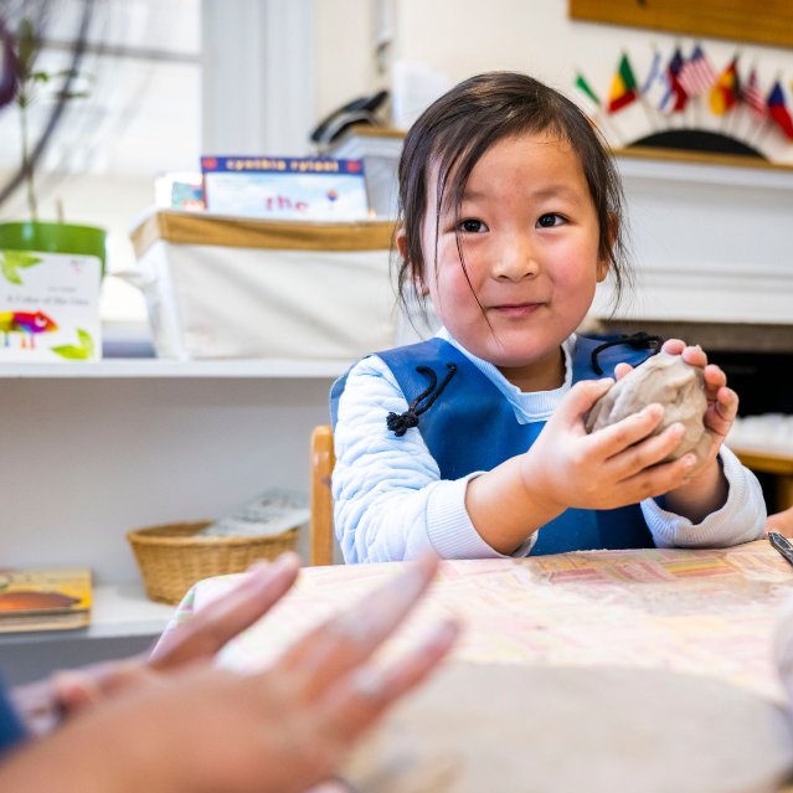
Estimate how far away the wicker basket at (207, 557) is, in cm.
184.9
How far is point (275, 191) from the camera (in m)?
1.880
